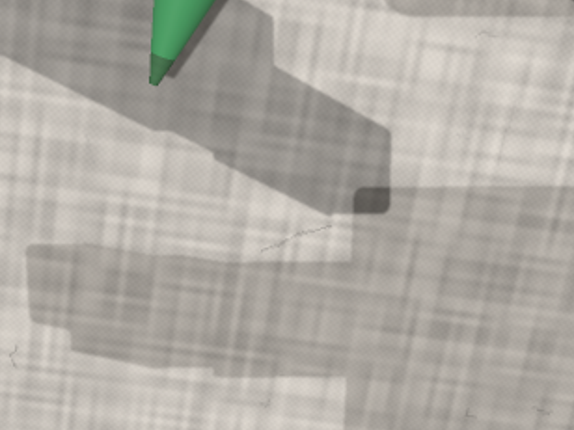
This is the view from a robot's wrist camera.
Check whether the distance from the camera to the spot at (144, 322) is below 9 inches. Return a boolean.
True
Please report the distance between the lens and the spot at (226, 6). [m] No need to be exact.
Approx. 0.17 metres.
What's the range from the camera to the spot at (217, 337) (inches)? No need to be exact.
Approx. 7 inches.
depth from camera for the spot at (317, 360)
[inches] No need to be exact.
Approx. 7 inches.
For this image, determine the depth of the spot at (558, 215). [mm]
Approx. 182 millimetres.
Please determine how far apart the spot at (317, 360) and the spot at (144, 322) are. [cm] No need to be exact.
Approx. 4 centimetres.
